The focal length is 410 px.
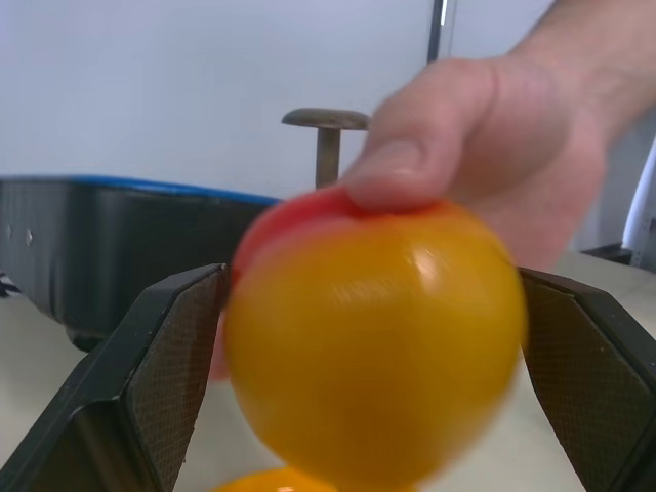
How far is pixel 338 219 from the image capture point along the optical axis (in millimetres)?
89

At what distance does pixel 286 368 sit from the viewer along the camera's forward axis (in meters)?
0.080

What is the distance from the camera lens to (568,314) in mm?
76

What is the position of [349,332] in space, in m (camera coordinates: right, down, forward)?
(0.004, 0.016, 0.075)

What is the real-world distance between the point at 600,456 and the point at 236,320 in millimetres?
71

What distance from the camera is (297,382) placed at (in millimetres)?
79

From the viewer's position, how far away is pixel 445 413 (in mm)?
75

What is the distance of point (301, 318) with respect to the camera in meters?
0.078

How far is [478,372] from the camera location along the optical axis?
2.95 inches

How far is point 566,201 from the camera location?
137mm

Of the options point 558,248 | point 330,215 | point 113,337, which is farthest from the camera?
point 558,248

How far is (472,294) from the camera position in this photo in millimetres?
76

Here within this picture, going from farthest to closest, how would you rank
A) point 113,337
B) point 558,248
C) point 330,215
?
1. point 558,248
2. point 330,215
3. point 113,337

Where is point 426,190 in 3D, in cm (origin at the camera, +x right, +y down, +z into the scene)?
(2.1, -1.2, 8.8)

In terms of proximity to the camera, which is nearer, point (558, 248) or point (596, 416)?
point (596, 416)

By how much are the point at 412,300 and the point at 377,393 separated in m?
0.018

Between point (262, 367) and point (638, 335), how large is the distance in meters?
0.068

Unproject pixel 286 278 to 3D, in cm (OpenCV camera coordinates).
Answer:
(-0.8, 0.6, 8.1)

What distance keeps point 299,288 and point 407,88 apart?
0.059 metres

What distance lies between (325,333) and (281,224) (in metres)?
0.033

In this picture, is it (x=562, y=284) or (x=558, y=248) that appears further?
(x=558, y=248)

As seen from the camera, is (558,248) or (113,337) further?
(558,248)

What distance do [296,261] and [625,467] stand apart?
6.5cm
